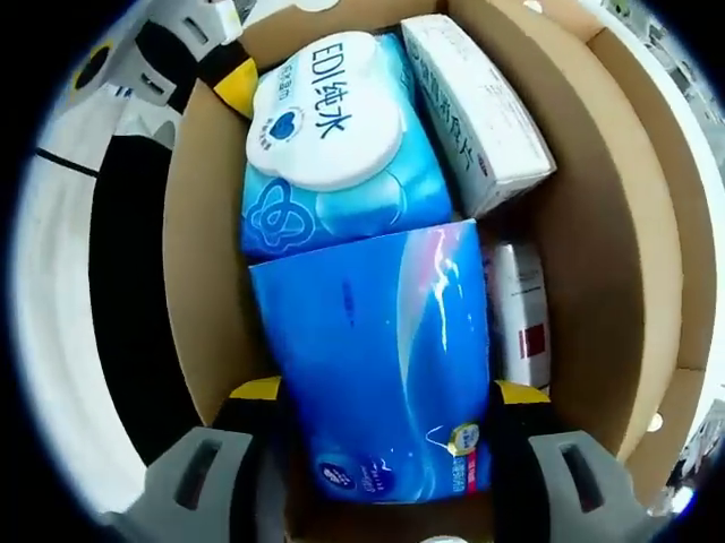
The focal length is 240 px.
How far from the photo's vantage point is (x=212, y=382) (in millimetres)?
73

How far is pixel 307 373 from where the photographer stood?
0.086 m

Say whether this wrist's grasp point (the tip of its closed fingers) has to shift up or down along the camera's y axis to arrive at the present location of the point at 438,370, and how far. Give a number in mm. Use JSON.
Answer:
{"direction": "up", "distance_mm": 22}

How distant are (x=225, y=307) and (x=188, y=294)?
2.2 centimetres

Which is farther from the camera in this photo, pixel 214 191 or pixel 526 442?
pixel 214 191

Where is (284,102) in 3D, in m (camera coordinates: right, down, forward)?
(-0.047, -0.085, 0.086)

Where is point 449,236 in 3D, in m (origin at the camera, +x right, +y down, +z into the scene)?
(0.024, -0.014, 0.080)

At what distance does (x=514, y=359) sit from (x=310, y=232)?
11.2cm

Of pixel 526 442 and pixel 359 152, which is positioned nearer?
pixel 526 442

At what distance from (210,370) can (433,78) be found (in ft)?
0.533

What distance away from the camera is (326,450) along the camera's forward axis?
0.269ft

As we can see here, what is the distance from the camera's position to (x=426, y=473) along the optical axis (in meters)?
0.075

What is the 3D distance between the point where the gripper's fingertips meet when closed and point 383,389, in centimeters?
5.2

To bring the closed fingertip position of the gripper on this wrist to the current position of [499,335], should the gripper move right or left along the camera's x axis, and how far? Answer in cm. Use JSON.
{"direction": "right", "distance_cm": 4.6}

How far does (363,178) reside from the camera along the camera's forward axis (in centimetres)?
8.2

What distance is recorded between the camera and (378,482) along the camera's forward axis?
7.8 cm

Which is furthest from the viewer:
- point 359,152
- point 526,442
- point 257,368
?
point 257,368

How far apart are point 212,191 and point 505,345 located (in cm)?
16.4

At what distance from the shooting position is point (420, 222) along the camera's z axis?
0.291 feet

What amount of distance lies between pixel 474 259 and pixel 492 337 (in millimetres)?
49

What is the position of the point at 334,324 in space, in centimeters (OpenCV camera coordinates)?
(-1.7, 1.7, 8.3)

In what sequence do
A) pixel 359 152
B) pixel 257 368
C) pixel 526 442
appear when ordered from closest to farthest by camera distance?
pixel 526 442, pixel 359 152, pixel 257 368

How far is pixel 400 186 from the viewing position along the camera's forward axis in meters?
0.085

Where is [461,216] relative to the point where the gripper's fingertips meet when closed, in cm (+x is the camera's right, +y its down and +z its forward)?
(3.5, -9.0, 0.2)

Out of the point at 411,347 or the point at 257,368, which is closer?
the point at 411,347

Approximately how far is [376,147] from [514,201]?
74mm

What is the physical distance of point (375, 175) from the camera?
0.277ft
